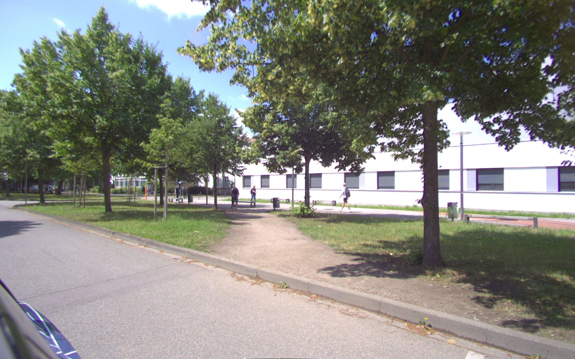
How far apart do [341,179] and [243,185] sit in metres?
14.2

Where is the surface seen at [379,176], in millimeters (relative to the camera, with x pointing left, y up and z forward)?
(-8203, 189, 25328)

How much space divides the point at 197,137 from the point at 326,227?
1003cm

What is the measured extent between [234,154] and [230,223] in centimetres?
694

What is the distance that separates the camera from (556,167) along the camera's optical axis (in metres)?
17.8

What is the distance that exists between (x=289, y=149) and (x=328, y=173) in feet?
49.5

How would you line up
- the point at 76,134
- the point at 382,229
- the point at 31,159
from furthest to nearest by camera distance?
1. the point at 31,159
2. the point at 76,134
3. the point at 382,229

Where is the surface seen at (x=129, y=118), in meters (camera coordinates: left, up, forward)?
(5.94, 2.26, 11.55)

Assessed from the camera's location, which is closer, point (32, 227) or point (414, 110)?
point (414, 110)

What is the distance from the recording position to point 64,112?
10.8 m

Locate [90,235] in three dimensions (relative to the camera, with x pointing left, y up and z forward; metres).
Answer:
(5.70, -1.64, 8.86)

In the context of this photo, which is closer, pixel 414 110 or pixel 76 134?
pixel 414 110

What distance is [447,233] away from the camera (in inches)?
348

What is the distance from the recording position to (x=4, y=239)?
27.6 ft

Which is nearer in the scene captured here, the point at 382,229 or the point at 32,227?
the point at 382,229

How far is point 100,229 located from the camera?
367 inches

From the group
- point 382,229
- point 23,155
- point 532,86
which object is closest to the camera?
point 532,86

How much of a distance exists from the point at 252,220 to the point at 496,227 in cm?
899

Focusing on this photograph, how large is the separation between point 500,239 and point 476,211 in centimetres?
1240

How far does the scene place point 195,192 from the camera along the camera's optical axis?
56.4m

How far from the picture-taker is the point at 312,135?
12.9 m

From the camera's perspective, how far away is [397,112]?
20.9ft

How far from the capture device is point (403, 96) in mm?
3567
